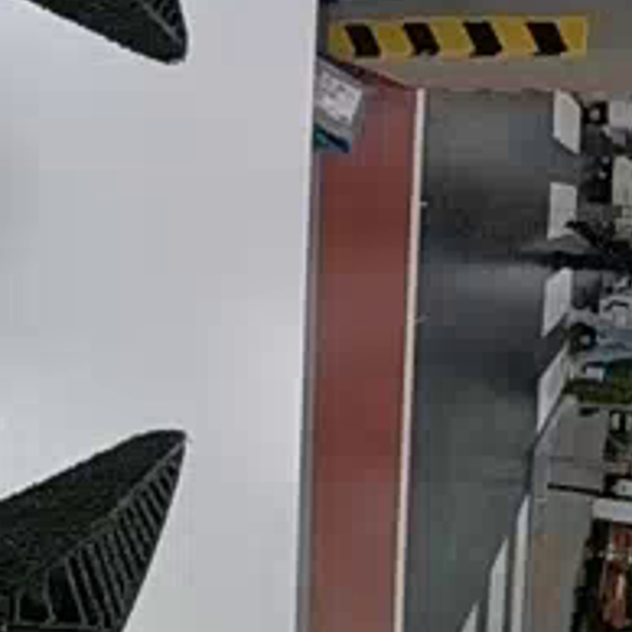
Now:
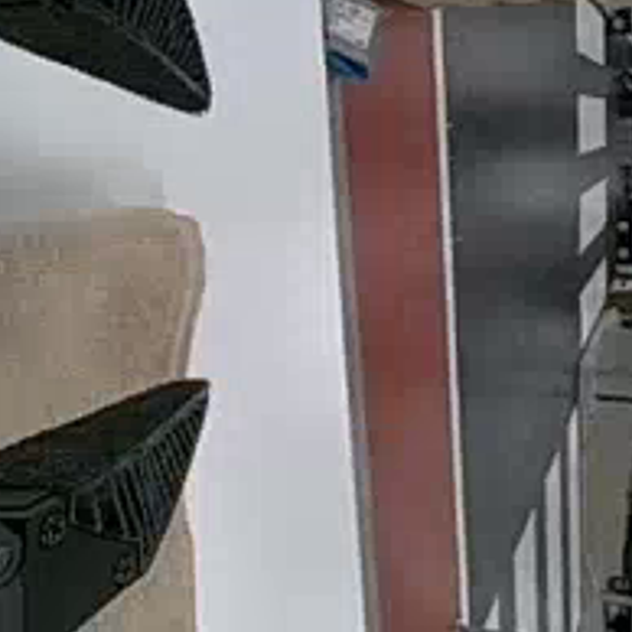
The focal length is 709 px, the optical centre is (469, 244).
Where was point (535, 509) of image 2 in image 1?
[478, 603]
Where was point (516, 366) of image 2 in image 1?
[470, 450]
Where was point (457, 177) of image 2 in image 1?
[427, 255]
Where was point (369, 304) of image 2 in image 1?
[327, 379]
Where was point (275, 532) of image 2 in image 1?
out of view
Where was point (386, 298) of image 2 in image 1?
[344, 373]
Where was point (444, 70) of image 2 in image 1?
[423, 149]
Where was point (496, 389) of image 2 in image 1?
[448, 473]
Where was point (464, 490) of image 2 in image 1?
[406, 579]
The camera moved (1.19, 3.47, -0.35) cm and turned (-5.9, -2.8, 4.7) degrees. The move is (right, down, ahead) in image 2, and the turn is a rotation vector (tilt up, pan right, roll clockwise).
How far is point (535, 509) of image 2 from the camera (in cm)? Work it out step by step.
Same point in image 1: (478, 603)
Lens distortion: small
Corrected for the turn = (478, 603) rotated by (5.9, 2.8, -4.7) degrees = (537, 513)
Disparity in y = 513 − 509 = 4 px, too small to triangulate
Depth by eye ≈ 504.4 cm
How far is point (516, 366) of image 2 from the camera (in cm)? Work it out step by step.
Same point in image 1: (470, 450)
Lens distortion: small
Corrected for the turn = (470, 450) rotated by (5.9, 2.8, -4.7) degrees = (518, 371)
Disparity in y = 371 − 366 = 5 px, too small to triangulate
Depth by eye ≈ 453.5 cm
